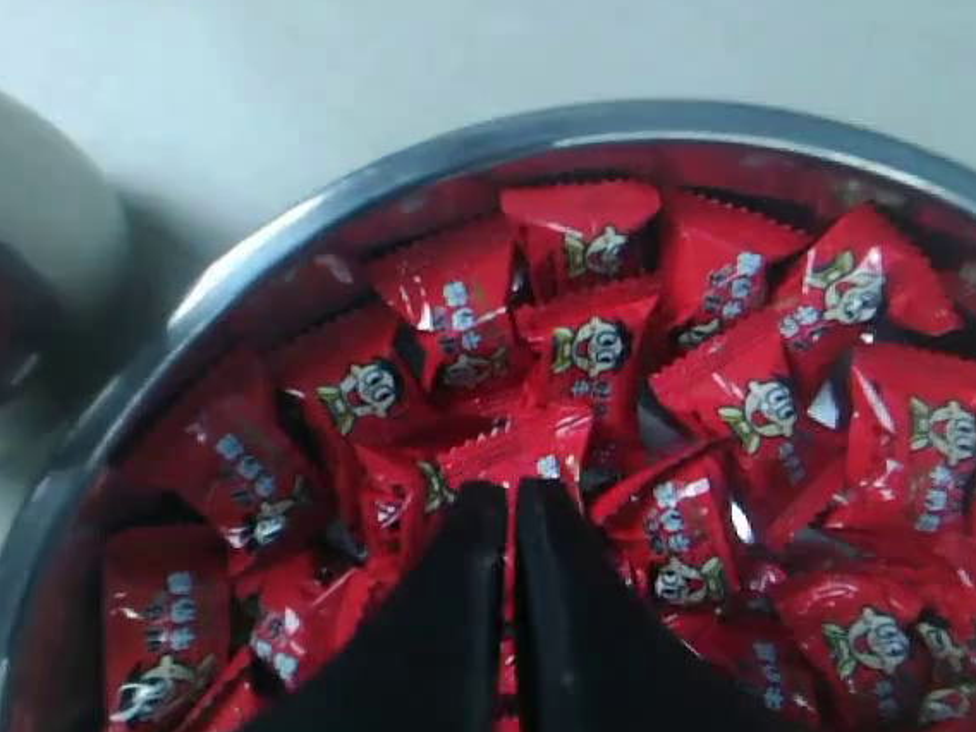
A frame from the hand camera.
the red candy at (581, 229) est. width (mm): 19
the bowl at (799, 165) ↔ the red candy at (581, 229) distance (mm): 41
